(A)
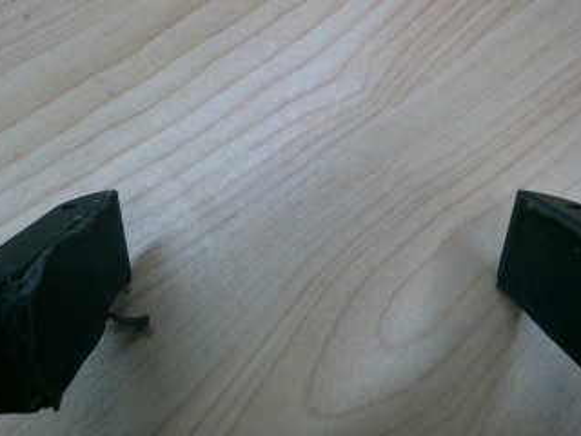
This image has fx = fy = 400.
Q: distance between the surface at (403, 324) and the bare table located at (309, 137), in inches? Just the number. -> 2.2
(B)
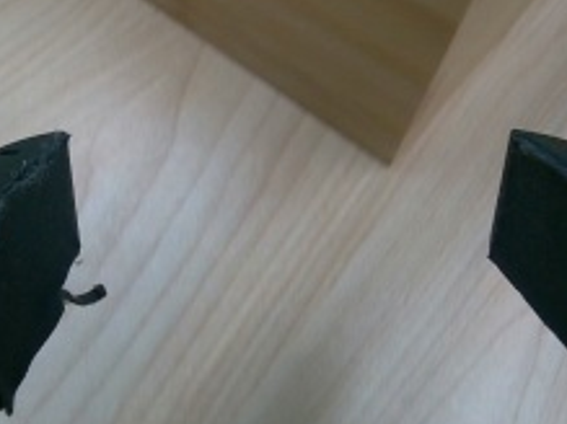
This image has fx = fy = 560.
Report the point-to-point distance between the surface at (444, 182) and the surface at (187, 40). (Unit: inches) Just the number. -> 3.9
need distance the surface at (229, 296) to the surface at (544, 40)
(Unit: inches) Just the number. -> 6.0
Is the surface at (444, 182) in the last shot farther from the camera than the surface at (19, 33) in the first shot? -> yes
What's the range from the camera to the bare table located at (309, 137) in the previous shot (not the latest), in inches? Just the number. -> 4.4
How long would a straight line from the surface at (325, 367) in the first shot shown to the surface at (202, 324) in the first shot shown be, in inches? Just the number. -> 1.2
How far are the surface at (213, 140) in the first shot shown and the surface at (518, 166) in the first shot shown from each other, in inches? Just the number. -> 3.4
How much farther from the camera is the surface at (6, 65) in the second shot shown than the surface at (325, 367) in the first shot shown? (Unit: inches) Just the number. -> 3.6
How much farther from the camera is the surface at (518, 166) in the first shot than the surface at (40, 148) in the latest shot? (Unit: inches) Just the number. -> 1.3
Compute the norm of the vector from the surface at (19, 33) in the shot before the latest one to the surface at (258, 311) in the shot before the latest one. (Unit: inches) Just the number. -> 4.7
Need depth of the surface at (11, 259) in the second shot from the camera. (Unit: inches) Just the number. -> 2.7
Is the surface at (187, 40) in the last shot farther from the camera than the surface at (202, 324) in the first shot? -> yes
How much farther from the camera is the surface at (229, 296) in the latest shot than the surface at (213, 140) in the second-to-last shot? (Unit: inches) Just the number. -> 1.7
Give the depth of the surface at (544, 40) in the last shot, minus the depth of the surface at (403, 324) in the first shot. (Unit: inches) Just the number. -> 4.7
